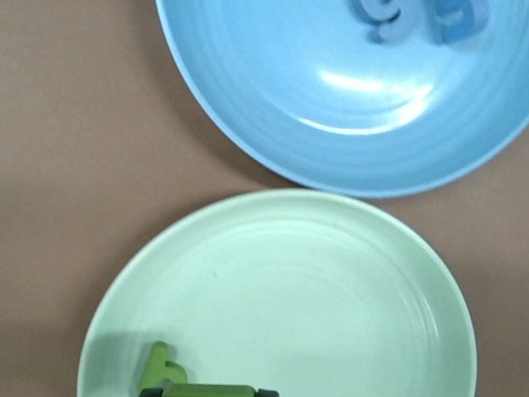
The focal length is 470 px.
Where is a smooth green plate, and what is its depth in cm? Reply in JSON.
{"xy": [302, 294], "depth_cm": 24.2}
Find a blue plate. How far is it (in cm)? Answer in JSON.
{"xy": [348, 113], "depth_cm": 22.9}
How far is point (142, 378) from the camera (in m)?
0.23
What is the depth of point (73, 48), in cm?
21.3
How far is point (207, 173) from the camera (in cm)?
23.0
